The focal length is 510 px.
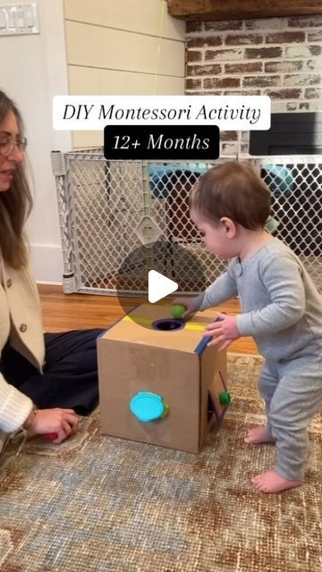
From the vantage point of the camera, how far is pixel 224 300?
0.99 metres

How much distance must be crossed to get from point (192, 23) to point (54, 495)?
2.25 meters

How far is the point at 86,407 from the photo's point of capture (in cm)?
110

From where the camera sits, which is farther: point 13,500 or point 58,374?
point 58,374

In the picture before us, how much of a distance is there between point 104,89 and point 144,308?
125 cm

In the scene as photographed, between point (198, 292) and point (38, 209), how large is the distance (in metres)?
0.72

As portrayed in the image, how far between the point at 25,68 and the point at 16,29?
5.0 inches

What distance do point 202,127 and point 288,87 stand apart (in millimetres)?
753

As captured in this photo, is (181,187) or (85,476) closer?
(85,476)

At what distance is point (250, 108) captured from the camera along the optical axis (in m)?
1.93

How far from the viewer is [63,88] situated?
6.00 ft

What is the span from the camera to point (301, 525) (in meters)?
0.78

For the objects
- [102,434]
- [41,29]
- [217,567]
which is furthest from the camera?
[41,29]

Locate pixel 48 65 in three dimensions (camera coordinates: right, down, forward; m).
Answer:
(-0.40, -0.78, 1.82)

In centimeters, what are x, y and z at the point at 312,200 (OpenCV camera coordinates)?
(60, -34, 202)

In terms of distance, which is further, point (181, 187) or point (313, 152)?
point (313, 152)

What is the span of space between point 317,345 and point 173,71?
192 cm

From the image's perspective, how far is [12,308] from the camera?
3.36ft

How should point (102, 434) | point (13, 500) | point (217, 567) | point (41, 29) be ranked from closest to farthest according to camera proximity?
point (217, 567)
point (13, 500)
point (102, 434)
point (41, 29)

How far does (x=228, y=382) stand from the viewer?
48.2 inches

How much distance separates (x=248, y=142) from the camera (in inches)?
96.8

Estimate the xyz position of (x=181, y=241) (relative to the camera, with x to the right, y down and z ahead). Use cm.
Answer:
(8, -17, 199)

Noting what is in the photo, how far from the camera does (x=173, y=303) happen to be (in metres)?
1.06
